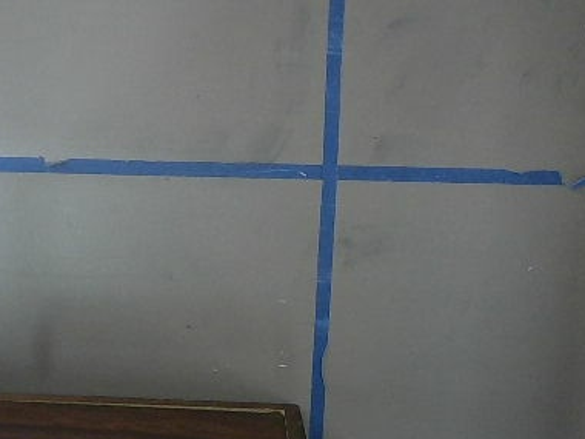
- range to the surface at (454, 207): 48.8 cm
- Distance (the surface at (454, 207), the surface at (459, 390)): 13.0 cm
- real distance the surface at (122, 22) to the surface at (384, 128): 18.5 cm
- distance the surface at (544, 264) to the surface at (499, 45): 15.0 cm
